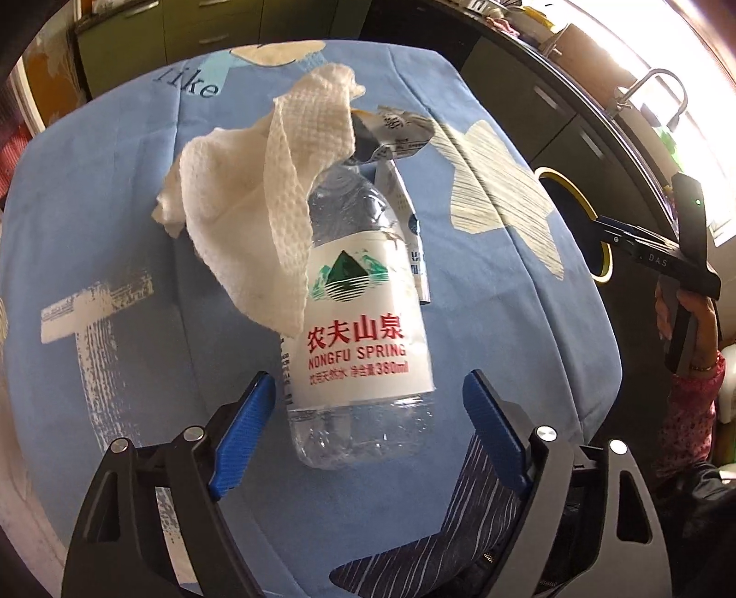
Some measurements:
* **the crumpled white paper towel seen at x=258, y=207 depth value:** 109 millimeters
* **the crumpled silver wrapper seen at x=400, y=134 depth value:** 141 millimeters
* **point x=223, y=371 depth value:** 137 millimeters
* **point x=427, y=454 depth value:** 151 millimeters
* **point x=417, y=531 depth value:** 131 millimeters
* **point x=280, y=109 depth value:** 112 millimeters
